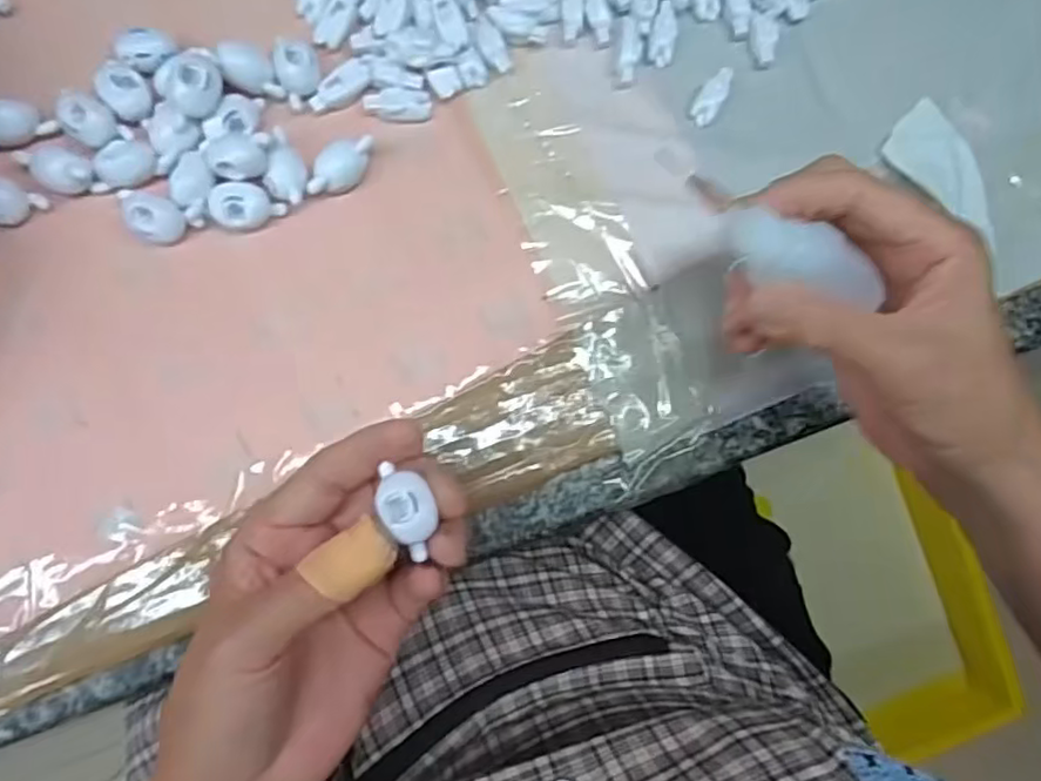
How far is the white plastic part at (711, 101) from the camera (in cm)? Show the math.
Opposite edges: (728, 67), (695, 126)
Physical size ≈ 3.2 cm
Size in the image = √((728 - 695)² + (126 - 67)²) = 68 px
Focal length ≈ 730 px
Depth = focal length · physical size / size in the image = 730 · 3.2 / 68 = 34.4 cm
